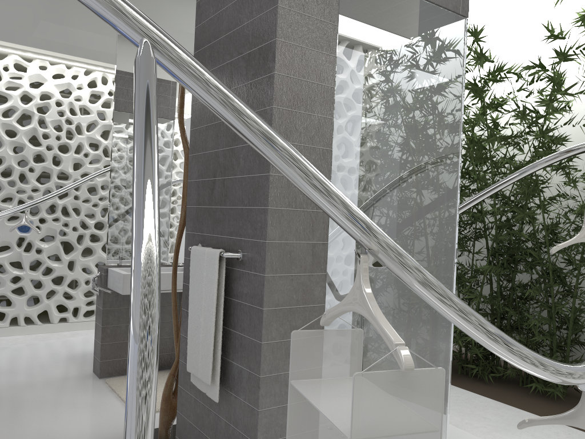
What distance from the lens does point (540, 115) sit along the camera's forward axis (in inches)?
180

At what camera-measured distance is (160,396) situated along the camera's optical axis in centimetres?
351

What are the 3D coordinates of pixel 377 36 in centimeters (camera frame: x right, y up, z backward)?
(39, 84, -231)

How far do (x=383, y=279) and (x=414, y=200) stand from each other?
1.40 ft

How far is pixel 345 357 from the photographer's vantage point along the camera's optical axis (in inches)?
52.3

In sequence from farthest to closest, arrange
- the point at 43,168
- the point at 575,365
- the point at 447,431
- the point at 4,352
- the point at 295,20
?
1. the point at 43,168
2. the point at 4,352
3. the point at 447,431
4. the point at 295,20
5. the point at 575,365

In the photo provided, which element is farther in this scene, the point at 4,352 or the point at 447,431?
the point at 4,352

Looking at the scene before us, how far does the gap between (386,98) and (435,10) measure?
1.93 feet

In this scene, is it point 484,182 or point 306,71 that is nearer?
point 306,71

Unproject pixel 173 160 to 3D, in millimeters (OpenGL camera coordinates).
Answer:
(-1010, 497, -4296)

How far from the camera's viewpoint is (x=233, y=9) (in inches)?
90.6

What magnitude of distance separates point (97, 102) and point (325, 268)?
495 cm

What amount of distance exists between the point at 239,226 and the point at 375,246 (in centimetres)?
112

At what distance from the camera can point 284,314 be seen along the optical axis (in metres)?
2.05

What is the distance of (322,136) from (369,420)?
4.57ft

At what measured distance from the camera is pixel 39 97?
18.9 feet

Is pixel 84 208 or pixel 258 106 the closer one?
pixel 258 106

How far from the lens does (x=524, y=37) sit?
5.54 metres

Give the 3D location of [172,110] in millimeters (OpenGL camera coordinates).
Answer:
(-1015, 924, -4277)

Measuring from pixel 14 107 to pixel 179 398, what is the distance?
4.44 meters

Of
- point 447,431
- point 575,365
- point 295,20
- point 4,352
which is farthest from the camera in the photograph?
point 4,352

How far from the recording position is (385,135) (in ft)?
7.73

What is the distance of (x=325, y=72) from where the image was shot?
214 cm
